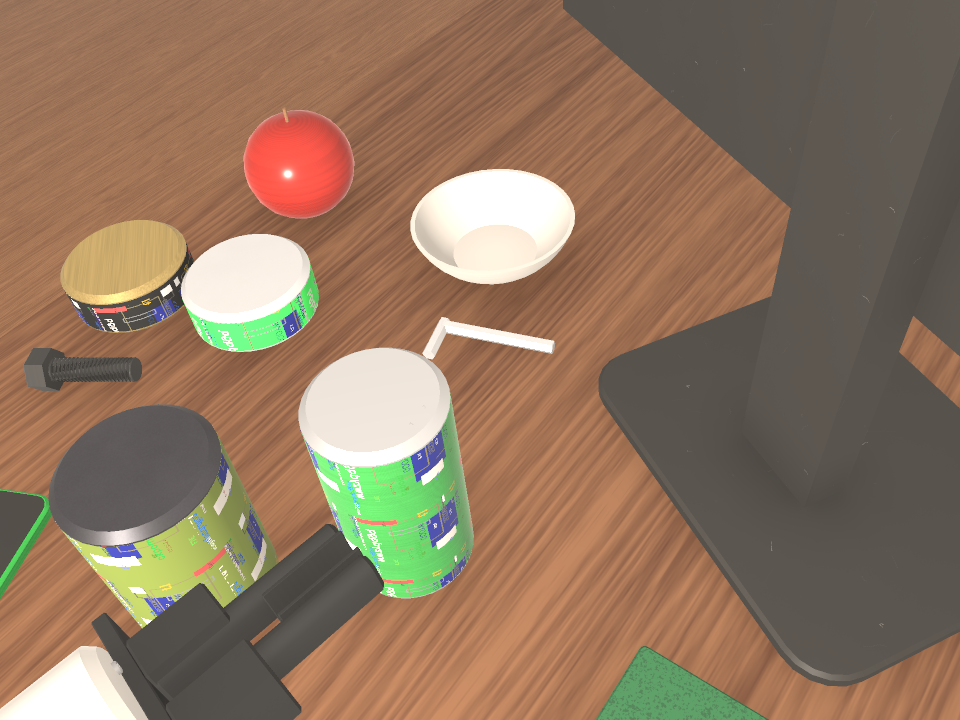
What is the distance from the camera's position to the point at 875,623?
0.41 metres

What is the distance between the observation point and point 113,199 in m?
2.00

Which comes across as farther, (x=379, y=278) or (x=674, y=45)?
(x=379, y=278)

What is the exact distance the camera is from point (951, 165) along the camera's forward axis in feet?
0.99

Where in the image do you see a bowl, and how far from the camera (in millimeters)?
(493, 225), 633 millimeters

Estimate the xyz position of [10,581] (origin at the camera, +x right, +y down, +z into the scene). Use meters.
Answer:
(-0.251, 0.118, 0.469)

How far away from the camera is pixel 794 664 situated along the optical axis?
39.9 centimetres

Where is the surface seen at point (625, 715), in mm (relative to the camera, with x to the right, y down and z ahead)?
(61, 150, 371)

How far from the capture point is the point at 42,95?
2.35 m

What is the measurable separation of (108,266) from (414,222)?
0.21 meters

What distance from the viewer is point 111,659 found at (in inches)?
11.91

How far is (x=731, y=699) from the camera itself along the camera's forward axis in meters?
0.37

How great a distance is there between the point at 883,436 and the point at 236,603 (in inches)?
13.73

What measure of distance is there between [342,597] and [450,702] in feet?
0.43

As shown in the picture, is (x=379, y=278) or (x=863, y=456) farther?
(x=379, y=278)

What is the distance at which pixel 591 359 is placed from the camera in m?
0.54

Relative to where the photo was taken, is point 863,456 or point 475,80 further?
point 475,80

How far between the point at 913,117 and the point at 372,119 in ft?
1.73
